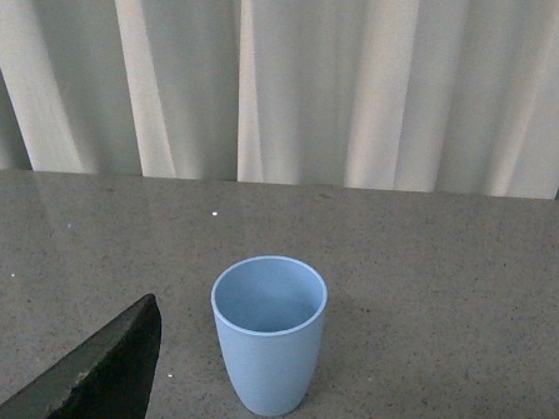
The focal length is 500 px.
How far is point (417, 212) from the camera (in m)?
0.64
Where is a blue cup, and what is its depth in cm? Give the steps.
Pixel: (269, 299)
Endpoints: (269, 257), (269, 415)
Apparent size = 415 - 257 = 158 px
Physical size: about 11.9 cm
Depth = focal length * physical size / apparent size = 500 * 11.9 / 158 = 37.7 cm
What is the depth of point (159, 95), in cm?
60.1
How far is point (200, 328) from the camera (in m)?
0.46
